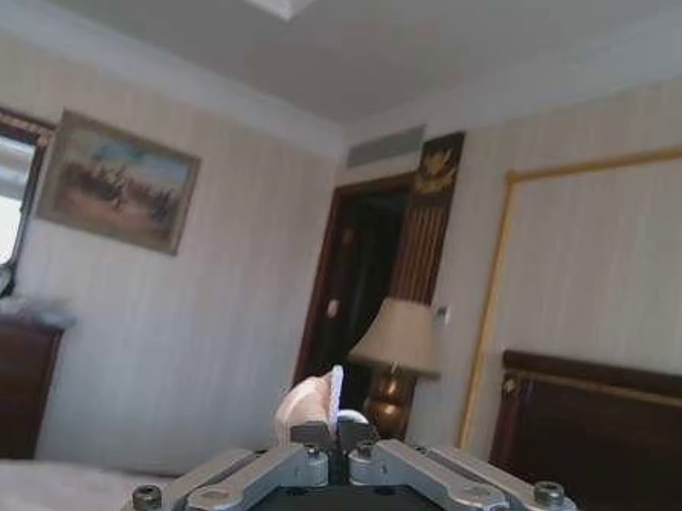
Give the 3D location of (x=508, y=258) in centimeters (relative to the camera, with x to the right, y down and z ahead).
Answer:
(74.2, 1.9, 273.7)

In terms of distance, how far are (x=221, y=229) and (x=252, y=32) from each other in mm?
1200

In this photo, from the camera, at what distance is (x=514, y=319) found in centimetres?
261.9

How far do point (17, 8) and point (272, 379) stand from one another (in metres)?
2.58

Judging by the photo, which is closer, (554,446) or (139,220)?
(554,446)

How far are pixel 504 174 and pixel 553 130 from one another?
289 millimetres

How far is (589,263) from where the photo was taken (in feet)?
7.88

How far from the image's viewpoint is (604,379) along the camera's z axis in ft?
7.03

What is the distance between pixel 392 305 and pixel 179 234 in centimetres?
148.4

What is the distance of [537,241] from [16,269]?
260.3 centimetres

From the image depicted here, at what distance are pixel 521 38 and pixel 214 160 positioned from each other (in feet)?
6.17

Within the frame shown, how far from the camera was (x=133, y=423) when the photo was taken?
3401mm

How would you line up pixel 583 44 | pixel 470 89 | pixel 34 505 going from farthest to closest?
pixel 470 89
pixel 583 44
pixel 34 505

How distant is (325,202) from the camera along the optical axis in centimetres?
416.7

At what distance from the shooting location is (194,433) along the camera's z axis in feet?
11.83

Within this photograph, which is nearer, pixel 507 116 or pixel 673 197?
pixel 673 197

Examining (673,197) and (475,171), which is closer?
(673,197)

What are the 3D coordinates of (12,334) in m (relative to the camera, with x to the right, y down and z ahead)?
(-1.508, 0.364, 2.637)

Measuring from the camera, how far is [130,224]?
134.64 inches

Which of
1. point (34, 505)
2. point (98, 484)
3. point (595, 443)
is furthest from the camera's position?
point (595, 443)

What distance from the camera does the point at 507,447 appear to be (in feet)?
7.87

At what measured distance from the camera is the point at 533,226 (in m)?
2.67

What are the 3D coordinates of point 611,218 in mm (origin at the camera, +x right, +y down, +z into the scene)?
(1027, -135, 2383)
